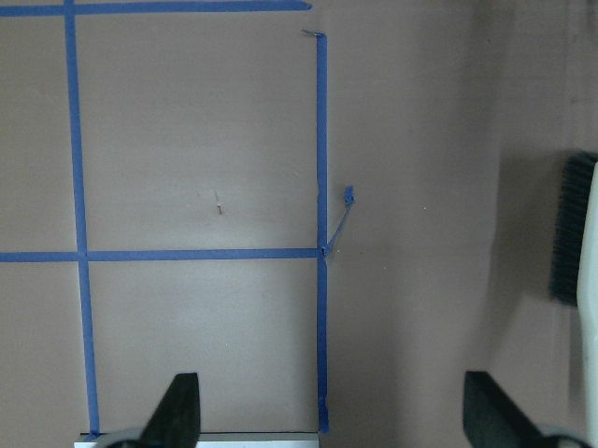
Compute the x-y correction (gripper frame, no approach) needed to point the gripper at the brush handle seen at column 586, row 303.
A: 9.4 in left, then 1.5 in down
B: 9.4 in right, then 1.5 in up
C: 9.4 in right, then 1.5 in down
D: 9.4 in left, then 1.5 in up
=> C
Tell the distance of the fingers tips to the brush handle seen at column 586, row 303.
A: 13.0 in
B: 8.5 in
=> A
